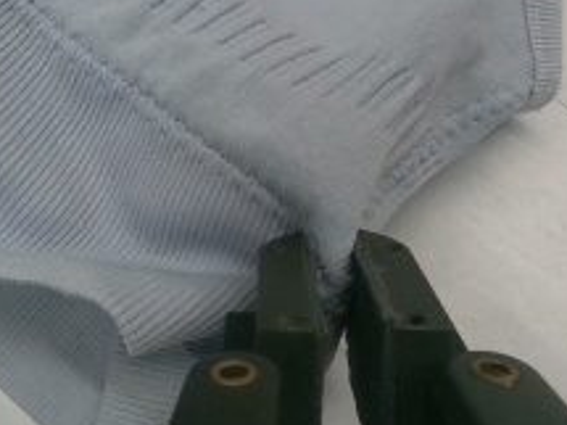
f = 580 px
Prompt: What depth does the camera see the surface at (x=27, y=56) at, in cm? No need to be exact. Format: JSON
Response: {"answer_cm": 12}

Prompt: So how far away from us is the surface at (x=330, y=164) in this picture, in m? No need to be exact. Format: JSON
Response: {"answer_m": 0.11}

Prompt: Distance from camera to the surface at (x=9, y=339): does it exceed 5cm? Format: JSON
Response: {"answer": true}

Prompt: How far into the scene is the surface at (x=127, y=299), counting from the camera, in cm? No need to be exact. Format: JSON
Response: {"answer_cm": 10}

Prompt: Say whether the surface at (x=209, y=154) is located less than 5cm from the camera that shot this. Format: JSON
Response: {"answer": false}

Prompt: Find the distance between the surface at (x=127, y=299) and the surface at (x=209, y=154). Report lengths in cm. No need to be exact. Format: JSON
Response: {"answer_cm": 3}

